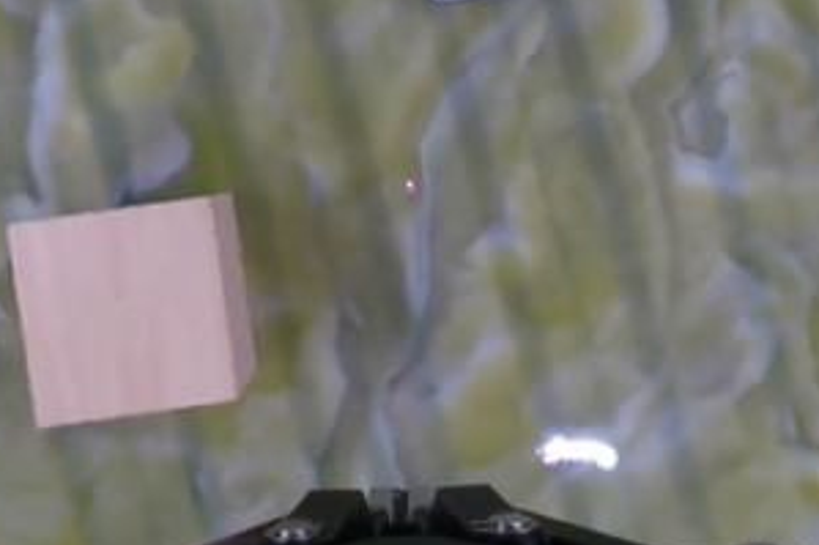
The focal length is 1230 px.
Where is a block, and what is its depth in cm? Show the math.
Location: (130, 272)
Opposite edges: (119, 209), (148, 412)
Apparent size = √((148 - 119)² + (412 - 209)²) = 205 px
Physical size ≈ 6.0 cm
Depth = focal length × physical size / apparent size = 1230 × 6.0 / 205 = 36.0 cm
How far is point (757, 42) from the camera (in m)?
0.425
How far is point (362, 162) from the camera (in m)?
0.423
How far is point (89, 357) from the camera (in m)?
0.362
